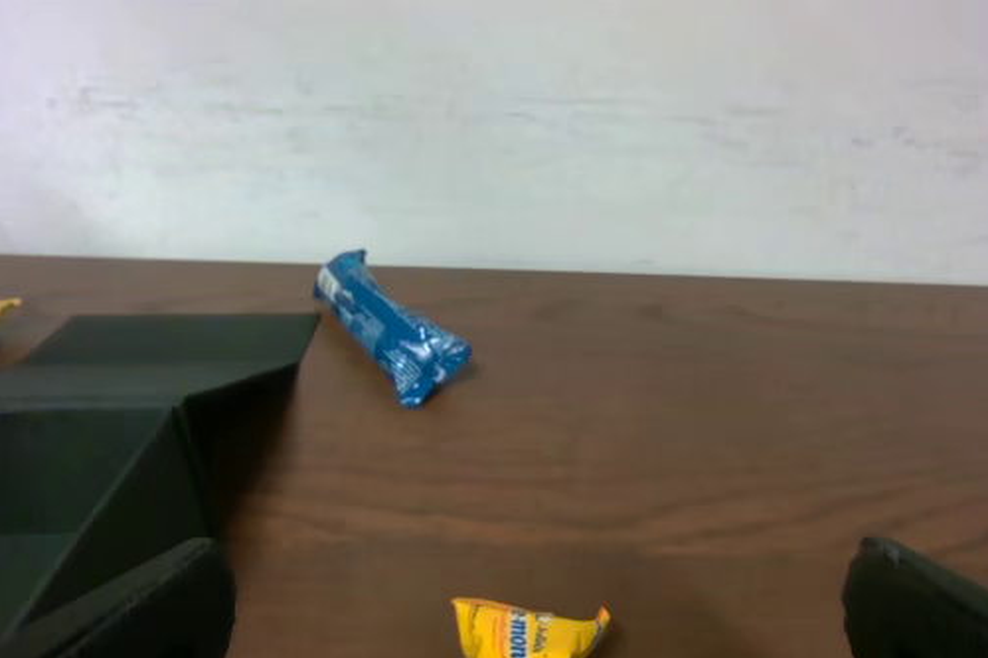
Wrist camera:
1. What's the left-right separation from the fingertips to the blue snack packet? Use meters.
left: 0.078
